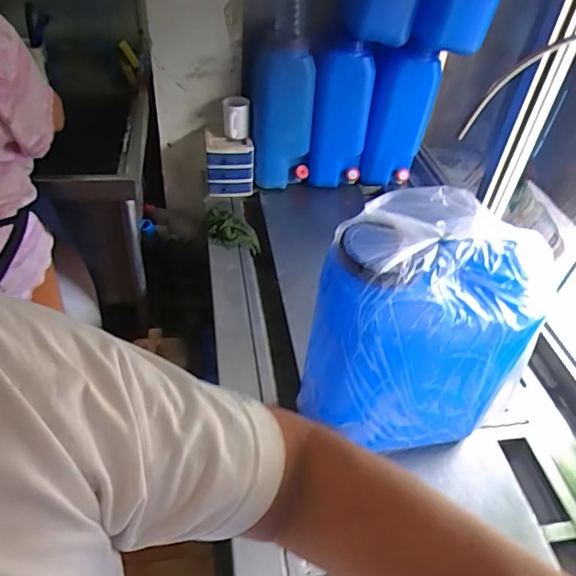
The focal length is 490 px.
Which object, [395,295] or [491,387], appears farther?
[491,387]

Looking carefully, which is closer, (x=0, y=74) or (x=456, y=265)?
(x=456, y=265)

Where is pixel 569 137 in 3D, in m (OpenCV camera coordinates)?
(0.874, -0.468, 1.522)

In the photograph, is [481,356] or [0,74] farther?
[0,74]

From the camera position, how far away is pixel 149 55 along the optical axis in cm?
143.0

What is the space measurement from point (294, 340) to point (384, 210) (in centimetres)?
56.7

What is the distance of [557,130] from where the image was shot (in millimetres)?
1552

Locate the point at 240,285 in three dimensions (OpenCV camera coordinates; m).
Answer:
(-0.122, -0.007, 1.240)

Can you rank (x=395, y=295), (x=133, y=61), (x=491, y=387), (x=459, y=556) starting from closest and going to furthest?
(x=459, y=556) < (x=395, y=295) < (x=491, y=387) < (x=133, y=61)

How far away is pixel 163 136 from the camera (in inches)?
61.54

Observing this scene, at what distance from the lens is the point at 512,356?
73.2 centimetres

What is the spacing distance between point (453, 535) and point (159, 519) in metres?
0.175

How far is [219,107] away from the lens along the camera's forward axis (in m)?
1.460

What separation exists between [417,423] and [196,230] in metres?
1.077

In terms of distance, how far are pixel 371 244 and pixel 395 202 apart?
0.350ft

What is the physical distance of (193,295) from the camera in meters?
1.781

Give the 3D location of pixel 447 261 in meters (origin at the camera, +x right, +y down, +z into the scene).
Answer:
(0.211, -0.035, 0.644)

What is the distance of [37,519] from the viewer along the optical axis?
0.200 m

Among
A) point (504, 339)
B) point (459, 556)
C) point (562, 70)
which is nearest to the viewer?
point (459, 556)

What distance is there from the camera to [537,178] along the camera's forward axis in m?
1.680

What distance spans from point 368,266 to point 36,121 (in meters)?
0.692

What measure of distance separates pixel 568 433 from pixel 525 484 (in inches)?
6.10

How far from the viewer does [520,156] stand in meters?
1.216
